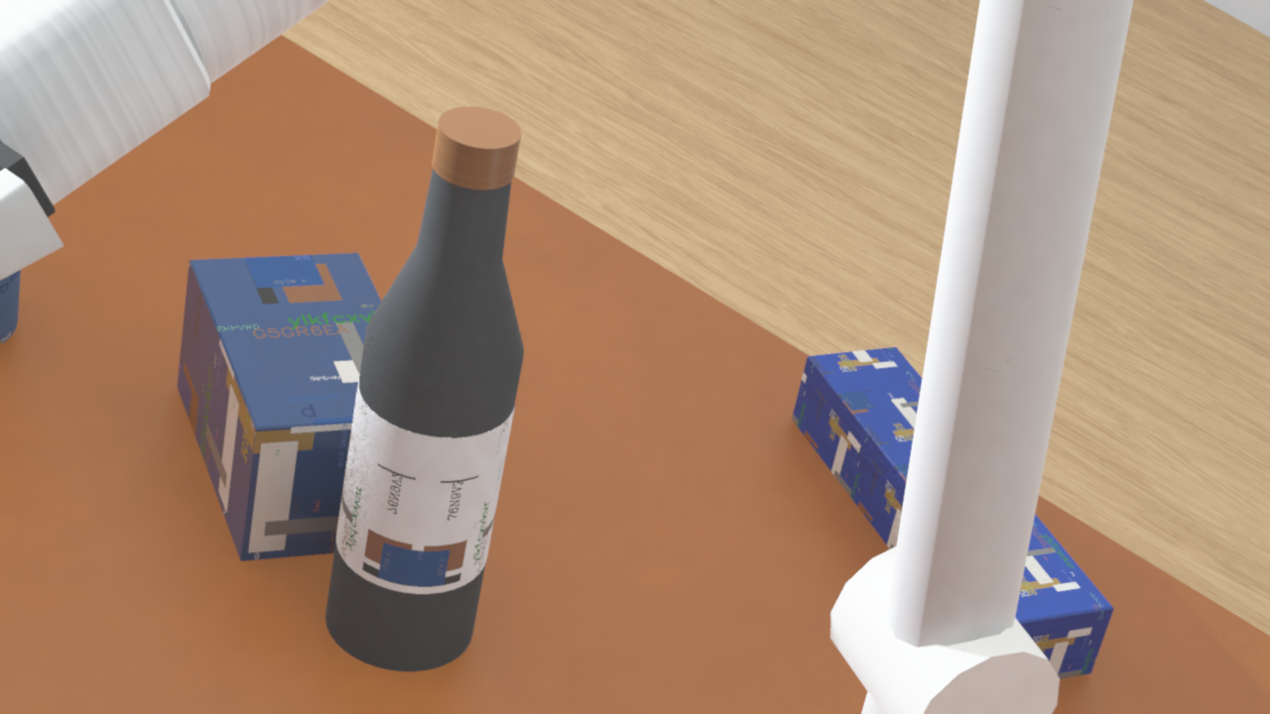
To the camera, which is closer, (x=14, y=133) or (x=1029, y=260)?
(x=14, y=133)

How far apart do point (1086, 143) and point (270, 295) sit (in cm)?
45.0

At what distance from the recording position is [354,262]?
1.170 meters

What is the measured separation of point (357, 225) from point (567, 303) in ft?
0.377

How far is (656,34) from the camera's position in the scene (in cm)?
331.7

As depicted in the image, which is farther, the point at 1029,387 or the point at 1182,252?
the point at 1182,252

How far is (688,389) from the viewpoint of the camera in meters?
1.257

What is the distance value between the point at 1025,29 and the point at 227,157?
670mm

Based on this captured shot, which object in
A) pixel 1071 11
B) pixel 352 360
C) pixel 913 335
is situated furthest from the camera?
pixel 913 335

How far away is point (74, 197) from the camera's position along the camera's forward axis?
4.273ft

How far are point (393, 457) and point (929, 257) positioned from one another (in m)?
2.024

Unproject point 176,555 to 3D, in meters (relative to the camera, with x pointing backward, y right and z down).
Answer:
(-1.091, -0.187, 0.081)

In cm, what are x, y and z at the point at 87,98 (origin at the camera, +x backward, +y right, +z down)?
(-66.2, -13.6, -6.4)

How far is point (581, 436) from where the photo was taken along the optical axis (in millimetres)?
1210

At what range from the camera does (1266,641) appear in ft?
3.846

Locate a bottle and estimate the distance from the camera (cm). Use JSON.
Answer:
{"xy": [433, 416], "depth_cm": 98.8}

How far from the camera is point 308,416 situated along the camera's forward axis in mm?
1069

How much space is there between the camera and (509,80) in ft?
10.329
